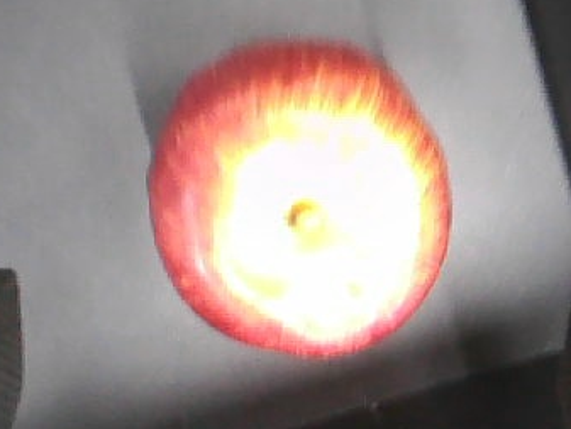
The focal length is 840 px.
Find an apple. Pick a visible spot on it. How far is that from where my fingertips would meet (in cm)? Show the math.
Where the fingertips would meet: pixel (304, 330), depth ≈ 12.0 cm
Apple: pixel (299, 175), depth ≈ 18.7 cm
Forward = object depth − fingertip depth = 18.7 − 12.0 = 6.7 cm
Right of the fingertips ≈ -0.1 cm
Down from the fingertips ≈ -1.8 cm
Total distance = √(forward² + right² + down²) = √(6.7² + (-0.1)² + (-1.8)²) = 6.9 cm
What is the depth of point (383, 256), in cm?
19.2
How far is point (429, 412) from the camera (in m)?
0.260
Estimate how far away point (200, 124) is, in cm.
19.0
